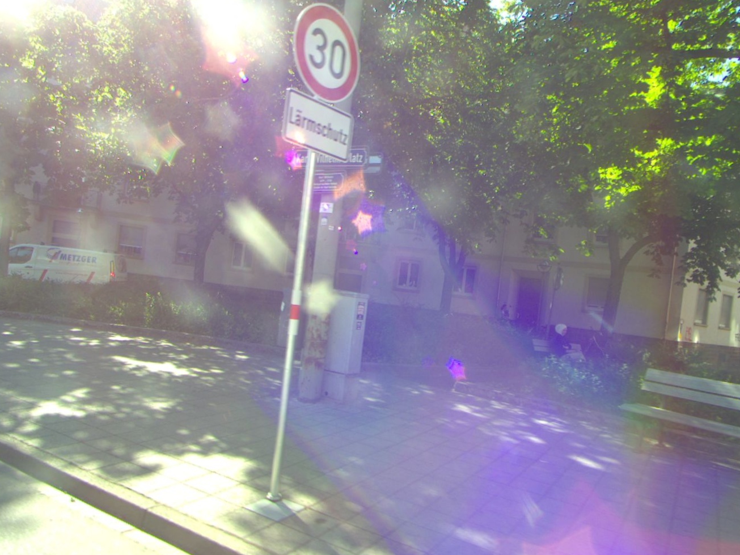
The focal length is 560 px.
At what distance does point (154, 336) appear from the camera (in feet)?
35.4

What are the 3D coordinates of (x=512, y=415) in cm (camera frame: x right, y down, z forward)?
(183, 171, 706)

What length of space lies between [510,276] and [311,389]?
75.3ft

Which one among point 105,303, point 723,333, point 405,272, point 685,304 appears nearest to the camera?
point 105,303

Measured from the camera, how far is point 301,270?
104ft

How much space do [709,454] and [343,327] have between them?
14.2 ft

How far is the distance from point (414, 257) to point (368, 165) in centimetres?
2347

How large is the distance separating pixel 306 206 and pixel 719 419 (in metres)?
11.0

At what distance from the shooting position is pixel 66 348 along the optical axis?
8.69 metres

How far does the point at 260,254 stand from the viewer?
31314mm

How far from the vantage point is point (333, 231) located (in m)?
6.78

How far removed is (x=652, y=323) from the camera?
2478cm

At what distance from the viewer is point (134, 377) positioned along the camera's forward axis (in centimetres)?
728

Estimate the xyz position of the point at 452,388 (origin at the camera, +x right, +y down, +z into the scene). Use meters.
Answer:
(1.29, 1.67, 8.62)

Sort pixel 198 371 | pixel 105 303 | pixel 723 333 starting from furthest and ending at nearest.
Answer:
pixel 723 333
pixel 105 303
pixel 198 371

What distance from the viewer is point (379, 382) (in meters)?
8.47

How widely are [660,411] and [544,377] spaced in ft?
5.15

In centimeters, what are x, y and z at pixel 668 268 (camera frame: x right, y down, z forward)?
(1330, -36, 2464)

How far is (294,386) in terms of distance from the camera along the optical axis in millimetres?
7625

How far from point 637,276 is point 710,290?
3.54 metres

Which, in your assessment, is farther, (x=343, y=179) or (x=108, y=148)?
(x=108, y=148)

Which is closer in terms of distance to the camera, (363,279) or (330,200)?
(330,200)

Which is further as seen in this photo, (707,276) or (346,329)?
(707,276)
